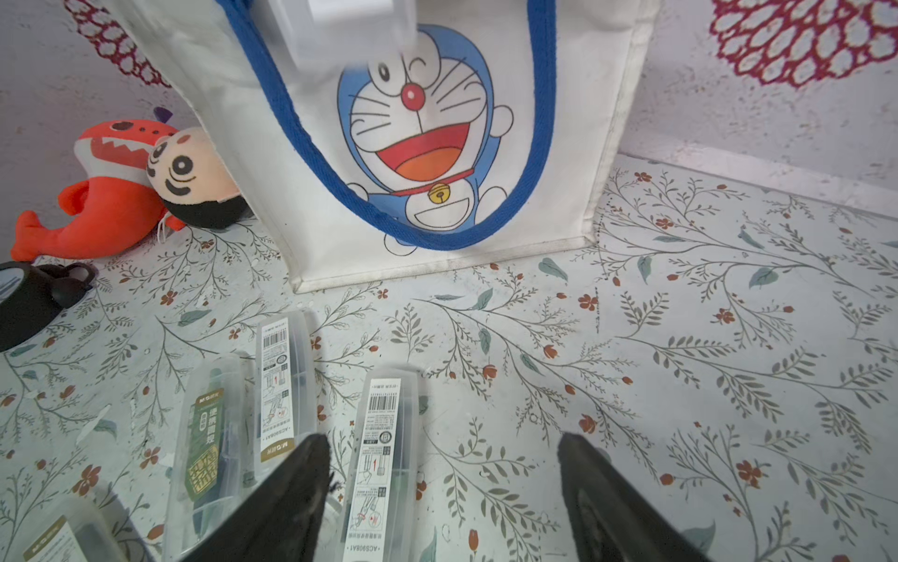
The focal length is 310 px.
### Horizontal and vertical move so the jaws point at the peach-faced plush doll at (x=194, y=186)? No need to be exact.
That's 282 millimetres to the left and 15 millimetres up.

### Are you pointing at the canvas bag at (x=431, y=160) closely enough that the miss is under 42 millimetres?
No

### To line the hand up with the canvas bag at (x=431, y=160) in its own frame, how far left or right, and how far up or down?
In gripper coordinates, pointing the fingers straight at the canvas bag at (x=431, y=160) calls for a shift of 13 millimetres to the left and 52 millimetres up.

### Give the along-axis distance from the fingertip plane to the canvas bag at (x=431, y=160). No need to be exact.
Around 198 millimetres forward.

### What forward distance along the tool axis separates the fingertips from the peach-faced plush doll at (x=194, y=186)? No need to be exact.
289 millimetres along the approach axis.

